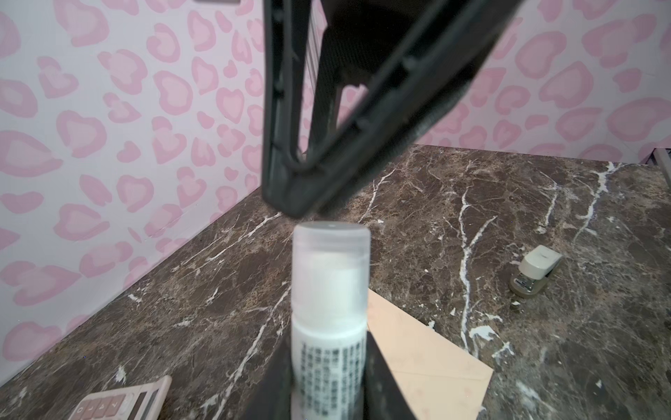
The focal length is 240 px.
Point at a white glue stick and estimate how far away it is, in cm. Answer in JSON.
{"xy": [325, 344], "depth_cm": 6.8}
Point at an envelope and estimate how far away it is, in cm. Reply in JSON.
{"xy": [441, 378], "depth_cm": 23.3}
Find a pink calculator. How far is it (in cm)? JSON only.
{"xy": [134, 403], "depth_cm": 25.4}
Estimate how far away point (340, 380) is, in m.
0.07
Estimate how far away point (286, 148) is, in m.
0.07
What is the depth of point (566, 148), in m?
0.49
